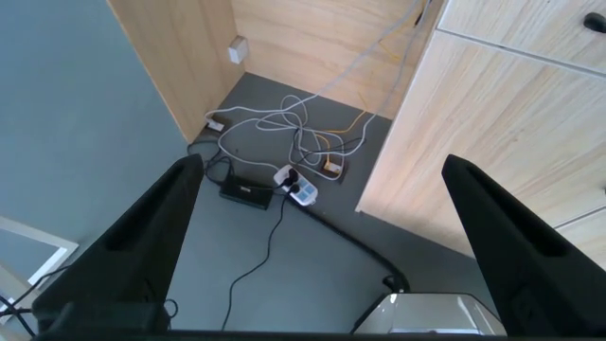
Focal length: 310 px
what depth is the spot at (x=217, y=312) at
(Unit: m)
The spot at (x=217, y=312) sits about 0.953 m away.
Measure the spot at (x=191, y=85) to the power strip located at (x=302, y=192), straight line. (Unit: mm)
That's roughly 541 mm.
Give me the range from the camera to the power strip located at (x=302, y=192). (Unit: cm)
It's about 112.1 cm away.
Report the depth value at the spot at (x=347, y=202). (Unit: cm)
About 112.5 cm from the camera.
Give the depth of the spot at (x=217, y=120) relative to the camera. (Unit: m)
That's 1.256 m.
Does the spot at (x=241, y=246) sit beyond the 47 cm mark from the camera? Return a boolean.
True
